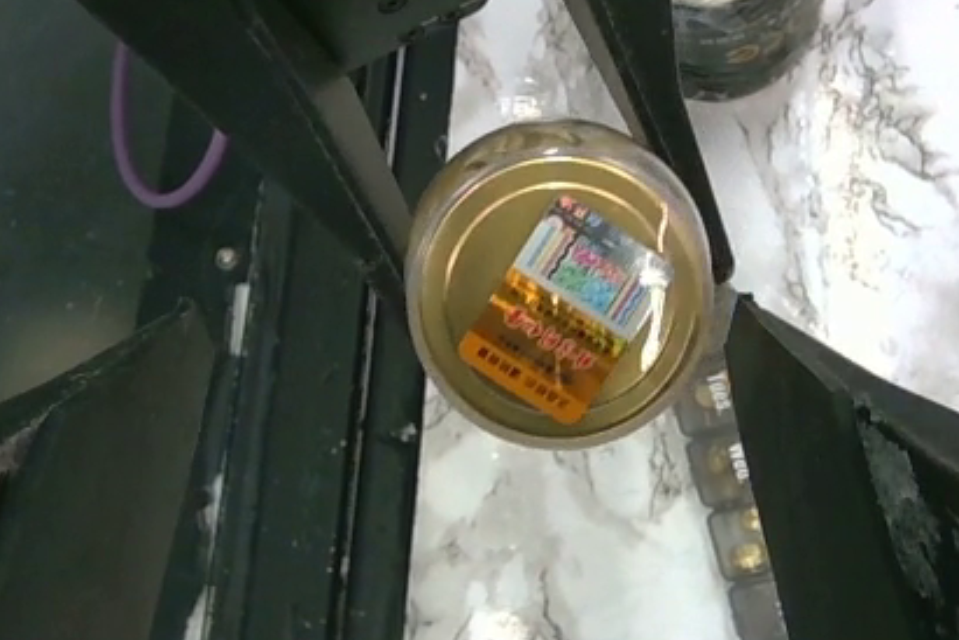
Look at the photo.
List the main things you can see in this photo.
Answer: round container, pill organizer, purple loop, dark jar, marbled surface, black gripper
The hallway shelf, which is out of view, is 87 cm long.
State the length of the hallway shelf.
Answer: 87 cm
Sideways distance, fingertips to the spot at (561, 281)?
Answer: right by 1.3 cm
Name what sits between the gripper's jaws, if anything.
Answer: a round container with a gold top
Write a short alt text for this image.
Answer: Wrist-camera view of a gripper over a marbled surface
